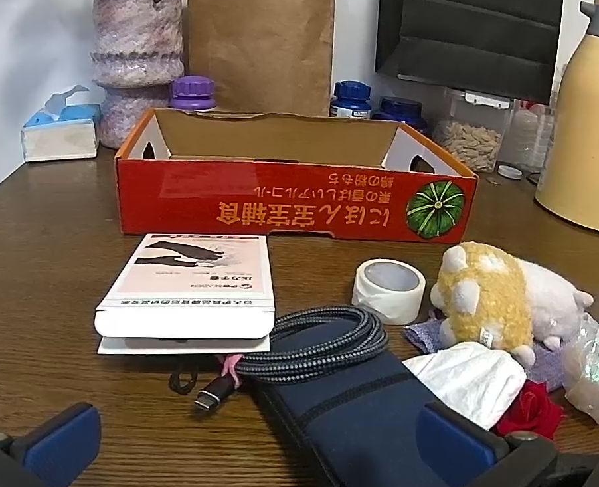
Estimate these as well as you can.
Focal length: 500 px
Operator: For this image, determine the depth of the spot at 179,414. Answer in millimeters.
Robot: That's 244 mm.
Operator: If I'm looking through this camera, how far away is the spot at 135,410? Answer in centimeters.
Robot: Roughly 24.1 cm.
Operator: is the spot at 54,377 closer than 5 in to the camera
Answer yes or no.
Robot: No.
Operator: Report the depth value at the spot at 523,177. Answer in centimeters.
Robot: The spot at 523,177 sits about 75.2 cm away.
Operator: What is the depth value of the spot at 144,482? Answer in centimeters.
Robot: Looks like 20.1 cm.
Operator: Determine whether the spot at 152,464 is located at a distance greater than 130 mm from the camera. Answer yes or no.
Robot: Yes.
